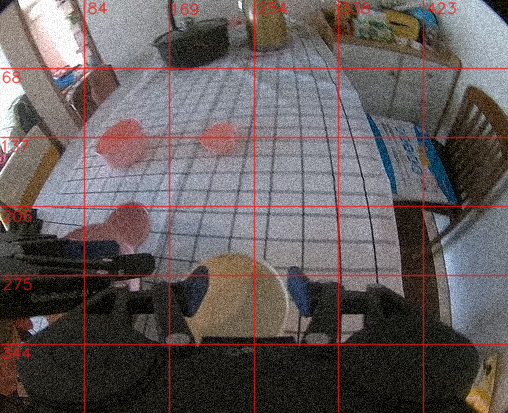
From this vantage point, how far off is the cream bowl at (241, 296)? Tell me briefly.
Roughly 26 cm from the viewpoint.
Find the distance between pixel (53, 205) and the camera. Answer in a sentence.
It's about 42 cm away.
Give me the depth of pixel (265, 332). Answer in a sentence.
It's 23 cm away.
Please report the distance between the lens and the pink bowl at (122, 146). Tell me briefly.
About 38 cm.
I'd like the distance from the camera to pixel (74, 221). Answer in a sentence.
Pixel (74, 221) sits about 38 cm away.
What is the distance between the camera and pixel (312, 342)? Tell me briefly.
Roughly 5 cm from the viewpoint.
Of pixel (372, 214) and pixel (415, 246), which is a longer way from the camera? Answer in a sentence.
That would be pixel (415, 246).
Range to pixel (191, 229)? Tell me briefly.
Around 33 cm.
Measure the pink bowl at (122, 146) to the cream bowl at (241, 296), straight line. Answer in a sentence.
I get 34 cm.
